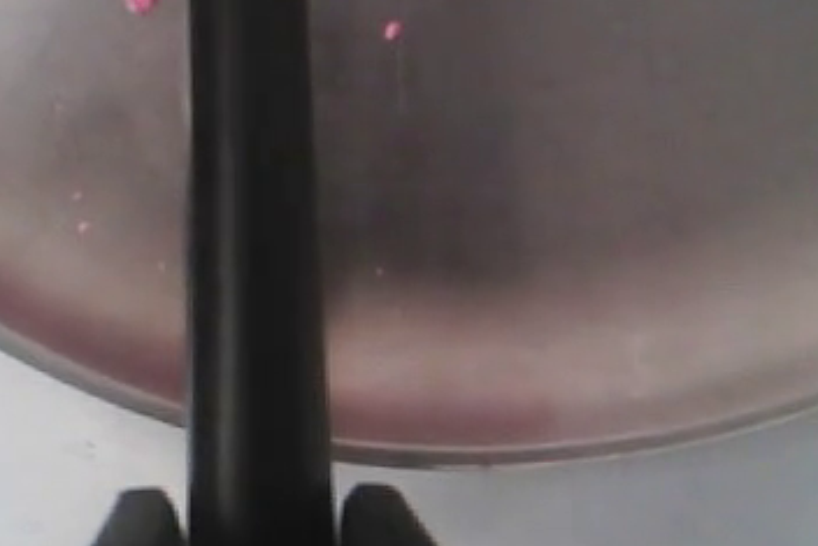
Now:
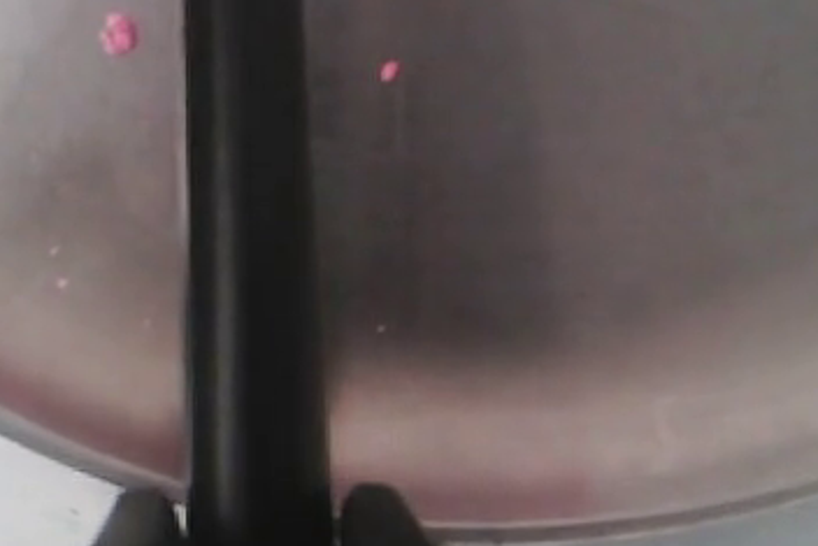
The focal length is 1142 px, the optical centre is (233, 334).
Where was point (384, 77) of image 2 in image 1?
[387, 36]
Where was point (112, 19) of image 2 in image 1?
out of view
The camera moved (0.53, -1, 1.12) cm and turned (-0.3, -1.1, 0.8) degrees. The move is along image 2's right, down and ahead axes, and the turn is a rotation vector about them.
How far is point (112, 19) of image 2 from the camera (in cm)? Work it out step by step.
Match in image 1: out of view, so can't triangulate
Estimated depth ≈ 14.6 cm
